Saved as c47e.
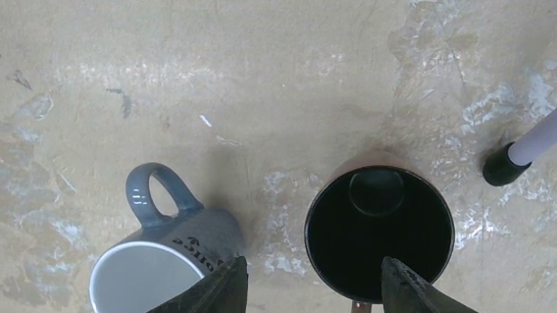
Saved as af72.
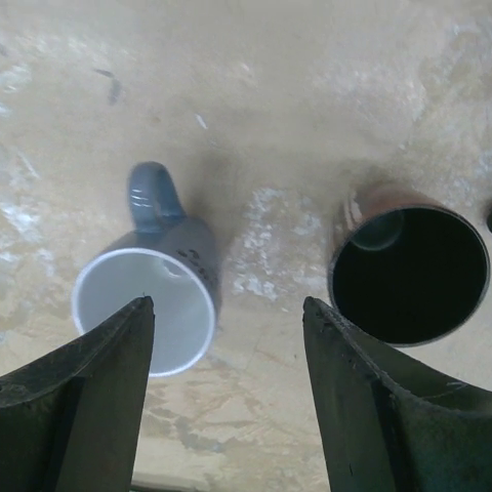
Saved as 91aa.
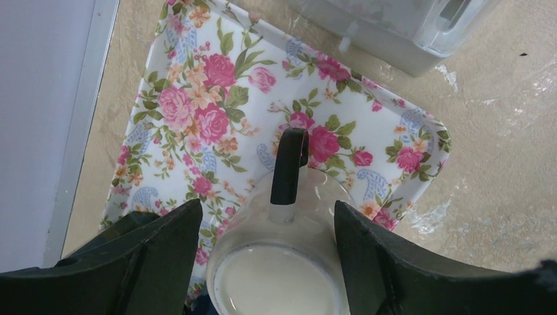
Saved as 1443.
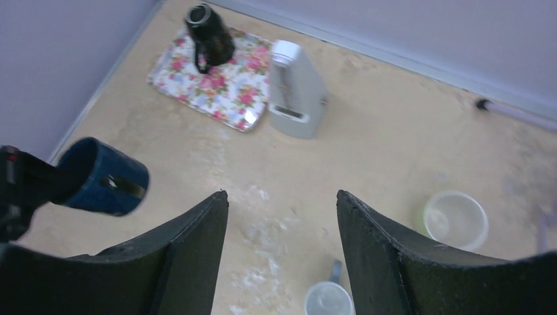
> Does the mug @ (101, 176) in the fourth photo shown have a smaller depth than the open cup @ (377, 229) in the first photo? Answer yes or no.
no
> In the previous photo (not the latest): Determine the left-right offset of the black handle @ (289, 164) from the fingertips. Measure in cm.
right by 1.1 centimetres
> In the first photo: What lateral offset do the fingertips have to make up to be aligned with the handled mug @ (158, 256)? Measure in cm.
left by 7.6 centimetres
